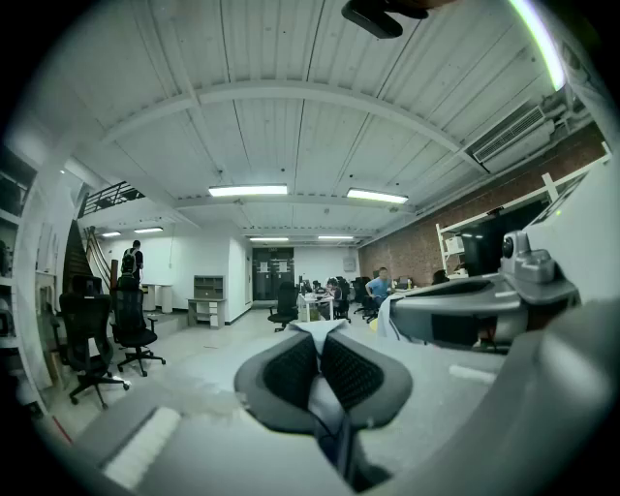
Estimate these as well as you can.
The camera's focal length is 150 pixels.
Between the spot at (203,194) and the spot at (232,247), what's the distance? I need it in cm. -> about 164.6 cm
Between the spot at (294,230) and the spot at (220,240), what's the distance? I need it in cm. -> about 219.3 cm
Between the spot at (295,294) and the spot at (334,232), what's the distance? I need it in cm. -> about 252.9 cm
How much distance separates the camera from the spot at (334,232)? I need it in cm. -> about 467.9 cm
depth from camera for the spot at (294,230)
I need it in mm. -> about 4556 mm
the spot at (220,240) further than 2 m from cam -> yes
